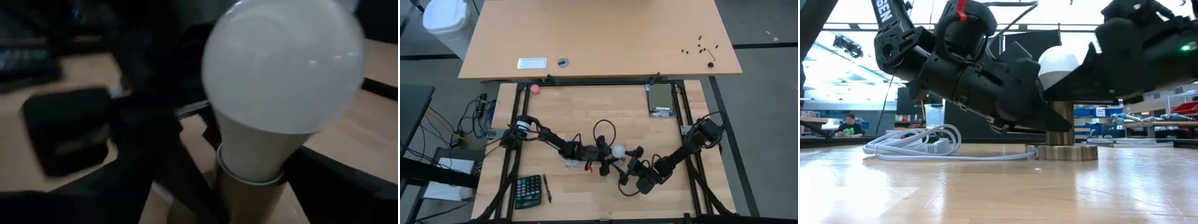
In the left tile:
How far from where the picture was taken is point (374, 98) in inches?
14.36

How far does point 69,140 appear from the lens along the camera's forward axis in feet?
0.359

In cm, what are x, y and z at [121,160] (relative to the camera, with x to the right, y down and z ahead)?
(-3.1, 1.9, 7.9)

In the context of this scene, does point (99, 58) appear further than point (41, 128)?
Yes

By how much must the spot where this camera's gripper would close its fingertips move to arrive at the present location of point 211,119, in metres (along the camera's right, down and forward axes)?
(0.000, -0.012, 0.080)

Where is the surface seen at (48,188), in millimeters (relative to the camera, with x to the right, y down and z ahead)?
(-127, 64, 168)

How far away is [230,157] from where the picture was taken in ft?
0.310

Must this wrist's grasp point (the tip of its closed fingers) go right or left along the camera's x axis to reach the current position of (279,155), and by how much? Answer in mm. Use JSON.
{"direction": "right", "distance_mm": 21}

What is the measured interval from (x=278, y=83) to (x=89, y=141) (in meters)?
0.110

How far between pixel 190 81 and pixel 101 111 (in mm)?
72

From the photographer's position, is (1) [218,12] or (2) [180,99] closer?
(1) [218,12]

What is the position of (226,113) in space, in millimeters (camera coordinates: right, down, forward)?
(9, 1, 72)

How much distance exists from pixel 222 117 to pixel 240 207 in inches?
2.46

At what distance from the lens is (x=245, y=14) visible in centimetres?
6.3

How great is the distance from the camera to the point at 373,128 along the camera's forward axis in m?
0.287

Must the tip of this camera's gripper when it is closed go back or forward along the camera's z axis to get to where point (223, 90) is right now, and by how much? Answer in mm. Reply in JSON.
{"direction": "back", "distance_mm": 39}

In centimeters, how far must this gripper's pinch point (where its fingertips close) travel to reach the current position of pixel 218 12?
7.4

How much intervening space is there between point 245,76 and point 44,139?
0.343 feet

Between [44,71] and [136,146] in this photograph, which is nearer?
[136,146]

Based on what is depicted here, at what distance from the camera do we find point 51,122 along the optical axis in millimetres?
100

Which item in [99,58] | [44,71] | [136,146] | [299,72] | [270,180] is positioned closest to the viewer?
[299,72]

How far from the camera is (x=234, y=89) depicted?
0.223 ft

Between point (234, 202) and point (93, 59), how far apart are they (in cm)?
42.4

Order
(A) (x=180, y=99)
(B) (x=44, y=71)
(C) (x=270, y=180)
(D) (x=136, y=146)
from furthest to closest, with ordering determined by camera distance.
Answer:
(B) (x=44, y=71) > (A) (x=180, y=99) > (D) (x=136, y=146) > (C) (x=270, y=180)

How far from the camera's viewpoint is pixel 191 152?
22.5cm

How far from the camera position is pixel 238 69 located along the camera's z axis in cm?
6.5
